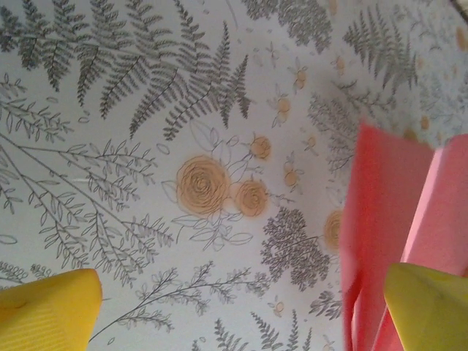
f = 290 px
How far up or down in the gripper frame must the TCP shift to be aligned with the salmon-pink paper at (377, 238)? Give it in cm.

down: 10.3 cm

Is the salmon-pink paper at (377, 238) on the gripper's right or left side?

right

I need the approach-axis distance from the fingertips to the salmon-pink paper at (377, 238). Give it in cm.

15.2 cm

